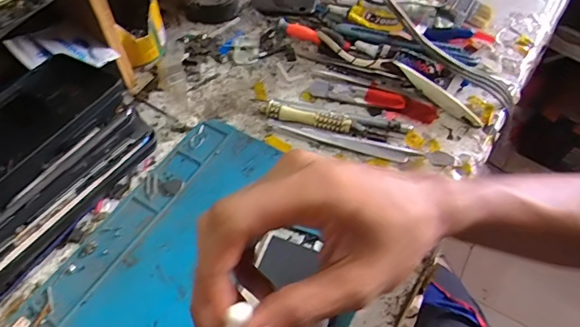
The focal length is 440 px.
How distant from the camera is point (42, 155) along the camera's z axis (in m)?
0.29

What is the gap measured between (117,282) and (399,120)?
0.882ft

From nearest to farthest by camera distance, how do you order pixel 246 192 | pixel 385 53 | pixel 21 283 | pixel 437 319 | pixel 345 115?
pixel 246 192 → pixel 21 283 → pixel 345 115 → pixel 385 53 → pixel 437 319

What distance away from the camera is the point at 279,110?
40.4cm

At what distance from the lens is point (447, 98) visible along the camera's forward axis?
40.6cm

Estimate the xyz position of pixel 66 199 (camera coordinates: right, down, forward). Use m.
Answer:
(-0.159, 0.026, 0.314)

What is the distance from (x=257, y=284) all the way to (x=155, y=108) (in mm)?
256

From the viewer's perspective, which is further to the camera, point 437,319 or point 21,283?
point 437,319

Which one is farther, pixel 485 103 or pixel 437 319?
pixel 437 319

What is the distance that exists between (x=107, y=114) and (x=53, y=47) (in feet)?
0.30

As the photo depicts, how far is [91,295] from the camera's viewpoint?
1.034ft

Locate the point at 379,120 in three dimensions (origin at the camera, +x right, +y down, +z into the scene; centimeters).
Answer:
(8.1, -3.9, 40.3)

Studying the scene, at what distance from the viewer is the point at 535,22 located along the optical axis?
48.9 cm

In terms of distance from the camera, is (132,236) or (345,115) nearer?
(132,236)

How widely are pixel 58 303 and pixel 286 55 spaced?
306 mm

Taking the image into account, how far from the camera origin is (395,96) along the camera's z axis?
424 mm

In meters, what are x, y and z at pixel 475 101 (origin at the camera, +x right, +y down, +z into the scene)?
(0.178, -0.059, 0.425)

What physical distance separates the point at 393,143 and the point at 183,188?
7.29 inches

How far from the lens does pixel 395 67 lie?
42.5cm

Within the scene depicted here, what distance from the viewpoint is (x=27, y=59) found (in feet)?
1.16

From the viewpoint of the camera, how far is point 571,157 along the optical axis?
1236 mm

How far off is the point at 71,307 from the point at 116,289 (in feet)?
0.10

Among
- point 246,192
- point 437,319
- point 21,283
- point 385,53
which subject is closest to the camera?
point 246,192
